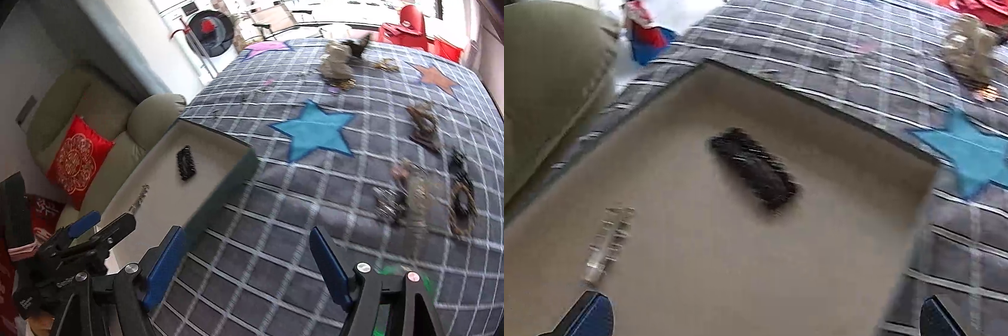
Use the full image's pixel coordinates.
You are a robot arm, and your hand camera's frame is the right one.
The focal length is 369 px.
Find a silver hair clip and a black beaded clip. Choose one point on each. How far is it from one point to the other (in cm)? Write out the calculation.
Silver hair clip: at (609, 238), depth ≈ 21.4 cm
Black beaded clip: at (755, 169), depth ≈ 25.2 cm
Difference in the image plane ≈ 10.0 cm
Depth difference = 25.2 - 21.4 = 3.8 cm
Straight-line distance = √(difference in the image plane² + depth difference²) = √(10.0² + 3.8²) = 10.7 cm
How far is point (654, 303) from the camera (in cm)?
19.6
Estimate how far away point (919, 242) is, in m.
0.239
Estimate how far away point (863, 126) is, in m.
0.260
